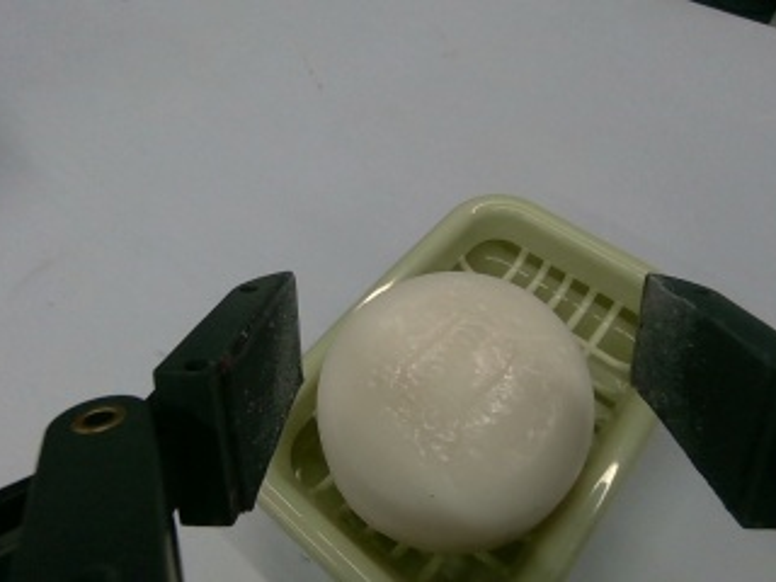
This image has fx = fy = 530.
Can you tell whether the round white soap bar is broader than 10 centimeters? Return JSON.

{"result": false}

